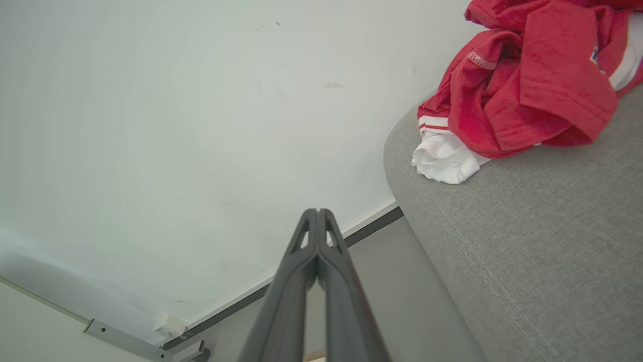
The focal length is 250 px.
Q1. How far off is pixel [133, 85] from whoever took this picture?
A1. 20.7 inches

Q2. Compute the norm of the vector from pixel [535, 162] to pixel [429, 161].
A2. 4.1 inches

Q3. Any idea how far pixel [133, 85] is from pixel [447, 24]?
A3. 27.0 inches

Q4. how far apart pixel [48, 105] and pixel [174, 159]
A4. 11.6 inches

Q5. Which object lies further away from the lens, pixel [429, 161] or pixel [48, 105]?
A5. pixel [48, 105]

